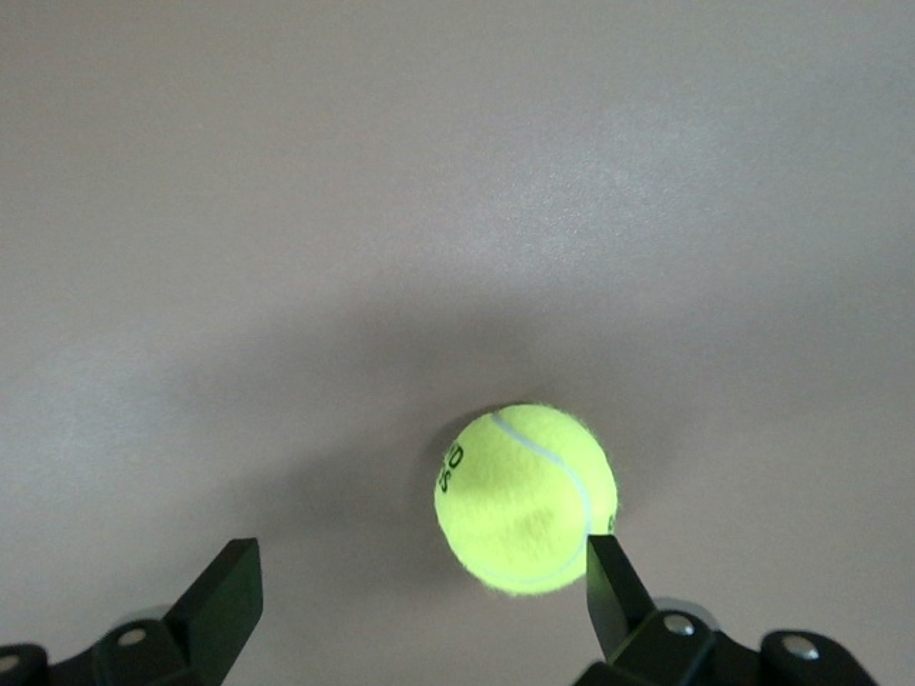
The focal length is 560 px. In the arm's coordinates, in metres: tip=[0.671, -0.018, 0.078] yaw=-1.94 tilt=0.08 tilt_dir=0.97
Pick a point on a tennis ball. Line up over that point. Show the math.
Tennis ball: pixel (525, 486)
Spot straight below the gripper: (437, 501)
Error right in the image: about 0.031 m
Error up in the image: about 0.010 m
Image right, in the arm's axes = (cos(yaw), sin(yaw)) = (cos(-1.94), sin(-1.94)) = (-0.361, -0.933)
Image up, in the arm's axes = (-sin(yaw), cos(yaw)) = (0.933, -0.361)
Move = error right * image right + error up * image up = 0.031 * (-0.361, -0.933) + 0.010 * (0.933, -0.361) = (-0.002, -0.033) m
New position = tip + move = (0.671, -0.018) + (-0.002, -0.033) = (0.669, -0.051) m
Distance to move = sqrt((-0.002)^2 + (-0.033)^2) = 0.033 m
Lined up already (within 0.02 m)? 0.033 >= 0.02, so no
